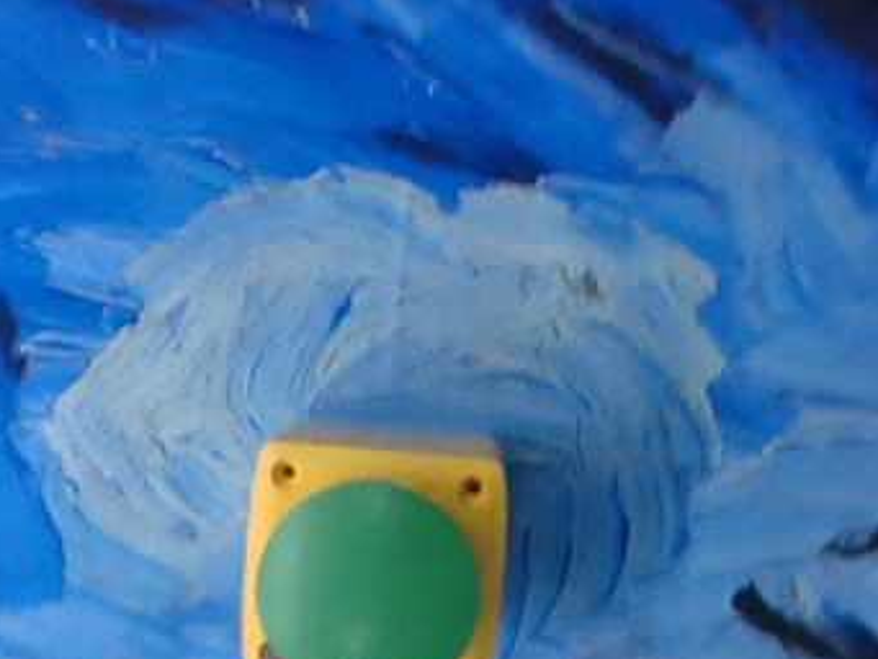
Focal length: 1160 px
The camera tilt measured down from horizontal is 87 deg.
